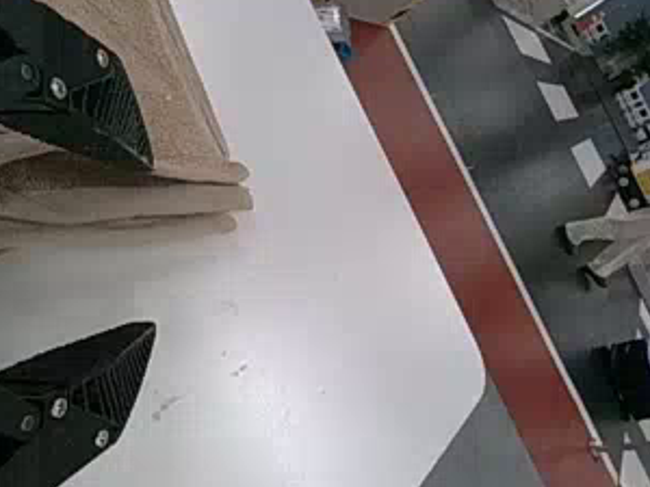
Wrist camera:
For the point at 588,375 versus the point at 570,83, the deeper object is the point at 570,83.
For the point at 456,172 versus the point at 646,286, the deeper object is the point at 646,286.
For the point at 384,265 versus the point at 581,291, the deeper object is the point at 581,291.
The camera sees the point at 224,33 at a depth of 1.2 feet.
